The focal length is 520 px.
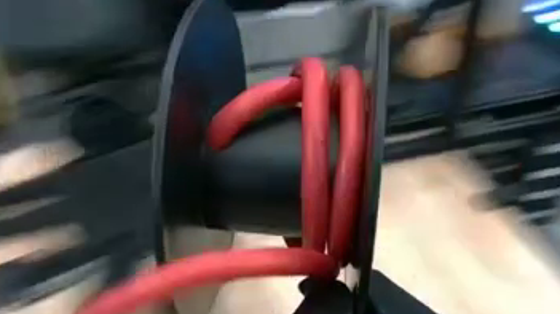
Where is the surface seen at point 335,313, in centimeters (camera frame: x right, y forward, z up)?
(0.9, 8.1, -2.5)

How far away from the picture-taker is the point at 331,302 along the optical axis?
0.086 meters

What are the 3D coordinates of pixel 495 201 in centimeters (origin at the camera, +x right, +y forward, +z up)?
(25.0, 59.0, -5.2)

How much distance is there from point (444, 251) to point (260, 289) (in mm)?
198

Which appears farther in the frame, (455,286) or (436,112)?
(436,112)

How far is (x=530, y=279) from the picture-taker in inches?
19.54

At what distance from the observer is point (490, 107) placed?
72.7cm

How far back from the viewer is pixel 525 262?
1.695 feet

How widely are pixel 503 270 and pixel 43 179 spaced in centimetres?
53.7

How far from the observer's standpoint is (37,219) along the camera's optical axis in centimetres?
57.8

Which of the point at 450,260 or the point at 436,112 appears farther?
the point at 436,112

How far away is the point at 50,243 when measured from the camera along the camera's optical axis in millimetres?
563

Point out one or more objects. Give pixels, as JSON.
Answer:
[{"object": "red cord", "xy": [318, 125]}, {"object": "black spool", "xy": [257, 172]}]

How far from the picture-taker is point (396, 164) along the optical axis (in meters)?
0.663

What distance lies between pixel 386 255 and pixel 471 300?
0.096m

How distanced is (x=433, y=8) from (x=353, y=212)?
0.520 metres

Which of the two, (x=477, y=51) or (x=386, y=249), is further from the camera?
(x=477, y=51)

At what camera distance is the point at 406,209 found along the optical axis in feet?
1.933
